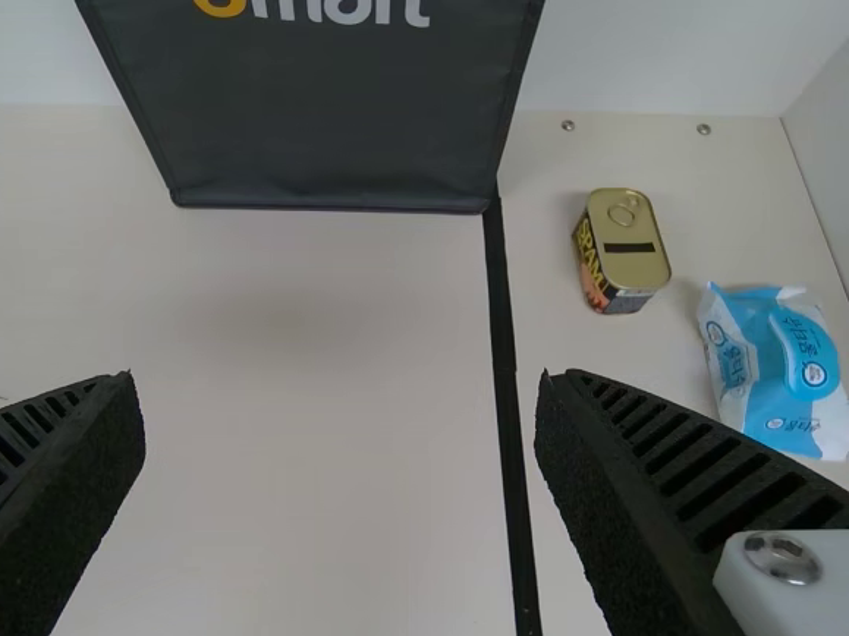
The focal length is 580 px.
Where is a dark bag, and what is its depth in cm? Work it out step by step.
Location: (323, 132)
Endpoints: (128, 107), (513, 107)
Apparent size = 513 − 128 = 385 px
True size ≈ 29.7 cm
Depth = focal length × true size ÷ apparent size = 580 × 29.7 ÷ 385 = 44.7 cm
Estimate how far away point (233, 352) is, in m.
0.478
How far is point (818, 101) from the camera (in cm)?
55.6
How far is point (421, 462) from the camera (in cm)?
44.1
